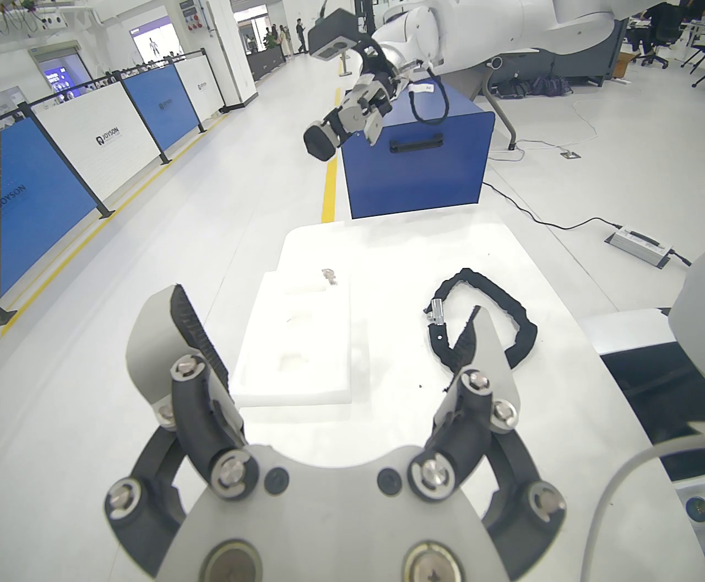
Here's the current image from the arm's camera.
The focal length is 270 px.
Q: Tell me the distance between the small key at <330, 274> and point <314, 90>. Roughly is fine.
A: About 5862 mm
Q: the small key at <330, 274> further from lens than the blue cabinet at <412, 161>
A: Nope
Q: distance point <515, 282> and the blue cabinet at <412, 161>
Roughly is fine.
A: About 429 mm
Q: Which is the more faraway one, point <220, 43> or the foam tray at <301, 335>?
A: Point <220, 43>
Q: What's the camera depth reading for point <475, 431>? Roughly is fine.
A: About 79 mm
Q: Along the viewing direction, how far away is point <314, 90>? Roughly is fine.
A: About 4930 mm
